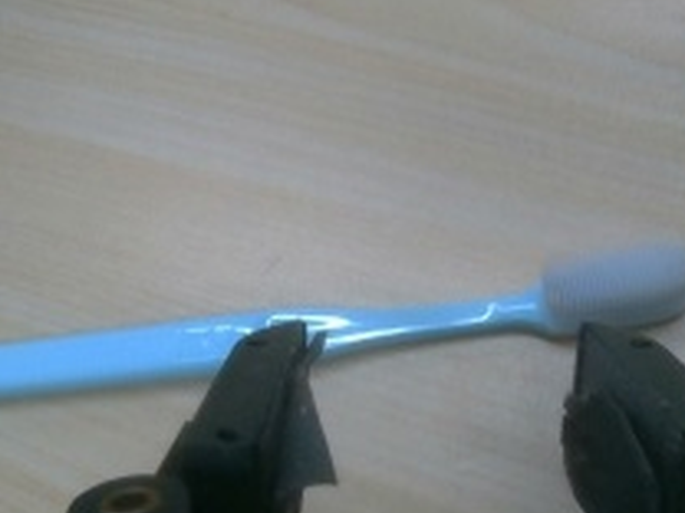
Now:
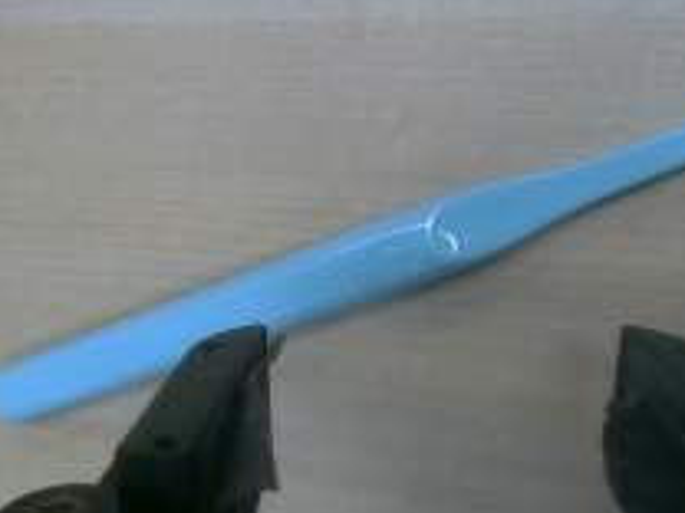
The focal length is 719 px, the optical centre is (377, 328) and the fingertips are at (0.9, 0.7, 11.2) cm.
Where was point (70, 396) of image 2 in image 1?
out of view
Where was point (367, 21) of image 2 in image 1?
[271, 187]
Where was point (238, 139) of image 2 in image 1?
[154, 239]
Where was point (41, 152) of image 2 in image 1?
[13, 212]
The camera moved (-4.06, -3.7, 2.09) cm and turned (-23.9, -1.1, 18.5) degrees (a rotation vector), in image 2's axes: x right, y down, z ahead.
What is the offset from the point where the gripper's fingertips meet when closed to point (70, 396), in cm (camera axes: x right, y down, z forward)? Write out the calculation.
Same point in image 1: out of view, so can't triangulate
Estimated depth ≈ 15.5 cm
Right of the camera = (x − centre x) × depth ÷ focal length = (70 − 377) × 15.5 ÷ 719 = -6.6 cm
Down from the camera = (y − centre y) × depth ÷ focal length = (396 − 328) × 15.5 ÷ 719 = 1.5 cm
From the fingertips = (right, down, depth) − fingertips = (-6.6, 1.5, 15.5) − (0.9, 0.7, 11.2) = (-7.5, 0.8, 4.3) cm
Between the fingers? no
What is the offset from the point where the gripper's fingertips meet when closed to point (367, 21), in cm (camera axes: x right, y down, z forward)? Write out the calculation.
Same point in image 1: (271, 187)
Lens distortion: small
Corrected for the turn = (271, 187) rotated by (23.9, 1.1, -18.5) degrees = (167, -117)
Disparity in x = 167 − 367 = -200 px
Pixels from centre = 167 − 377 = -210 px
Depth = (focal length × move right − pixels from centre × move ahead) ÷ disparity = (719 × (-4.06) − (-210) × 2.09) ÷ (-200) = (-2919.14 − (-438.9)) ÷ (-200) = -2480.24 ÷ (-200) = 12.4 cm
Right of the camera = (x − centre x) × depth ÷ focal length = (367 − 377) × 12.4 ÷ 719 = -0.2 cm
Down from the camera = (y − centre y) × depth ÷ focal length = (21 − 328) × 12.4 ÷ 719 = -5.3 cm
From the fingertips = (right, down, depth) − fingertips = (-0.2, -5.3, 12.4) − (0.9, 0.7, 11.2) = (-1.1, -6.0, 1.2) cm
Between the fingers? no
